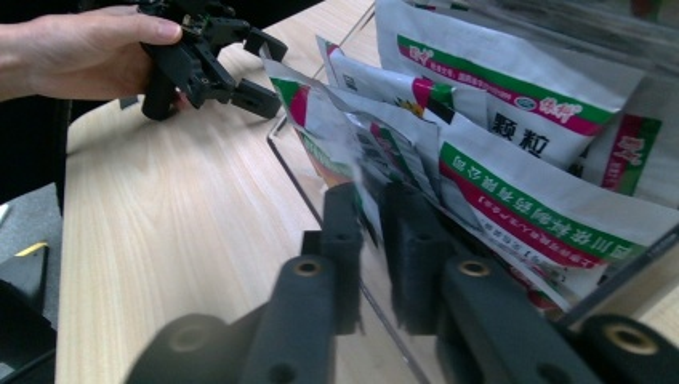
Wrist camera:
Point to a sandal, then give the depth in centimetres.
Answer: I'd need a view that shows the sandal, and this one doesn't.
